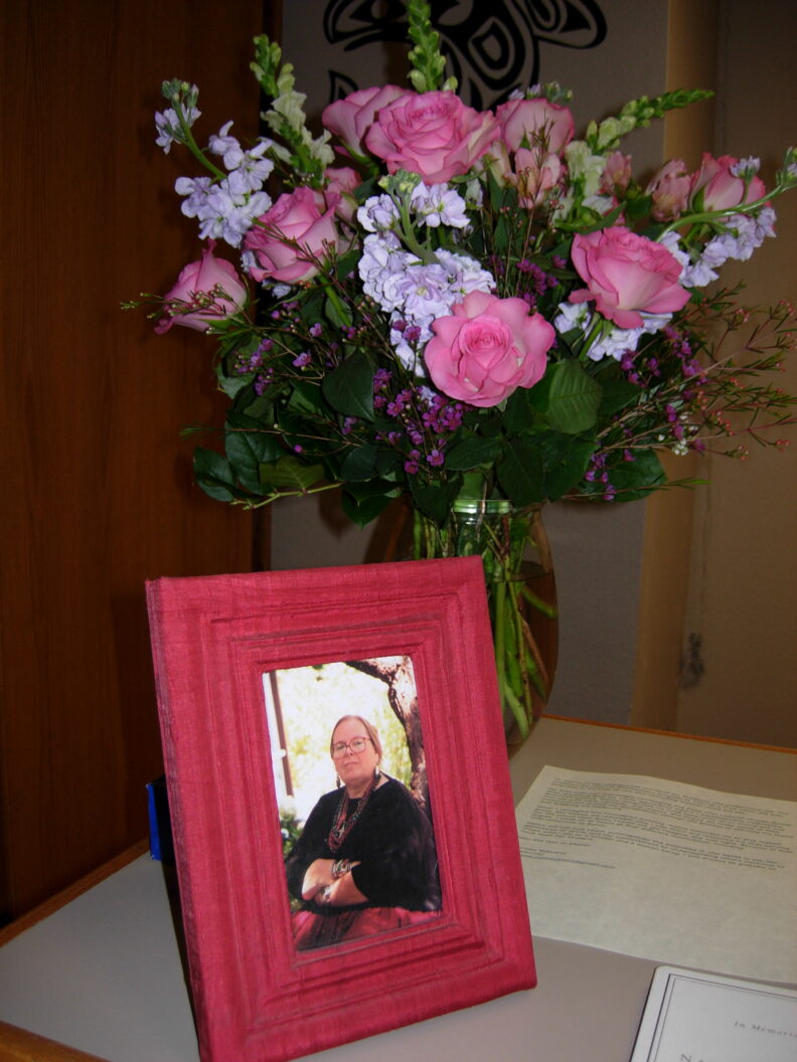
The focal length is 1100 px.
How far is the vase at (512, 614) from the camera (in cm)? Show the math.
Edge pixels: (415, 511), (528, 734)
True size ≈ 18.2 cm
Size in the image = sqrt((528 - 415)^2 + (734 - 511)^2) = 250 px
Depth = focal length * true size / size in the image = 1100 * 18.2 / 250 = 80.1 cm
